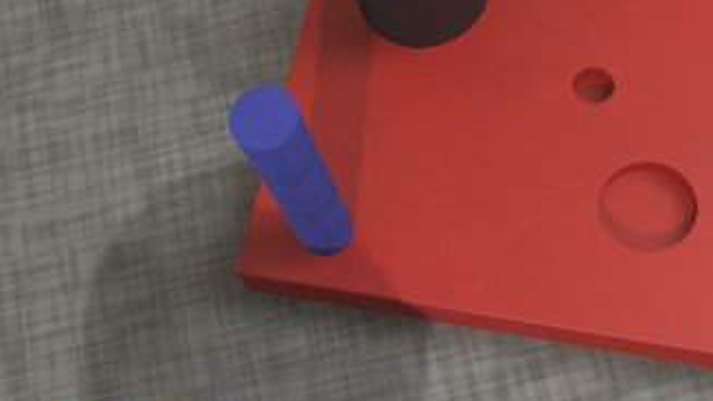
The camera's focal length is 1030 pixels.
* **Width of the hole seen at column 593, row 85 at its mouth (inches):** 0.4
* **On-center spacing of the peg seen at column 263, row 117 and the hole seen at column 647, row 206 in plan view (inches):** 3.1
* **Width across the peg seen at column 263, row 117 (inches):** 0.5
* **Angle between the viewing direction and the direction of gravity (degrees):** 25
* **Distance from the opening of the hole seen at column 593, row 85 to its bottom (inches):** 0.2
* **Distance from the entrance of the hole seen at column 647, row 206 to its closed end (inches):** 0.2
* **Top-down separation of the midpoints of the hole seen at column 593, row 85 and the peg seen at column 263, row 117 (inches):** 3.0
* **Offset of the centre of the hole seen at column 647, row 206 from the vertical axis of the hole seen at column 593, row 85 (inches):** 1.4
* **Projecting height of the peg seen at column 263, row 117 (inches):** 2.4
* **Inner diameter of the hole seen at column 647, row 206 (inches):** 0.9
